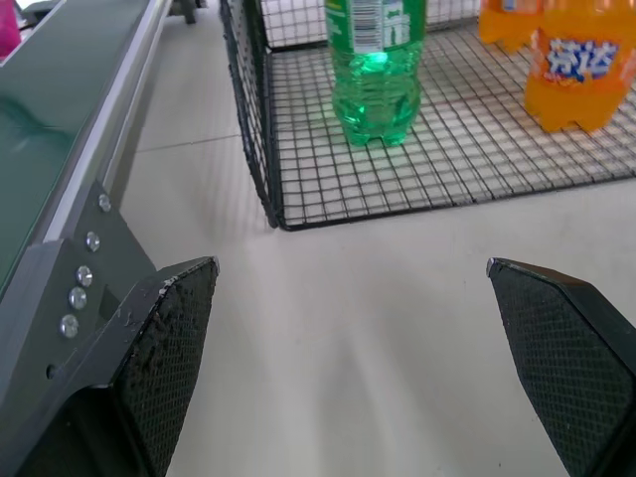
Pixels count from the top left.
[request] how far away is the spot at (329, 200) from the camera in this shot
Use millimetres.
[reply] About 257 millimetres.
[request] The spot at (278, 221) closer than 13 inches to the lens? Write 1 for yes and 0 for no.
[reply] 1
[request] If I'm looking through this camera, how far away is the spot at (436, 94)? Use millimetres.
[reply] About 332 millimetres.
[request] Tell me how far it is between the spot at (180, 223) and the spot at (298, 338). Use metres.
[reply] About 0.118 metres.
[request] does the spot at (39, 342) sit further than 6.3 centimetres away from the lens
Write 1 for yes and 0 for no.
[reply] 1
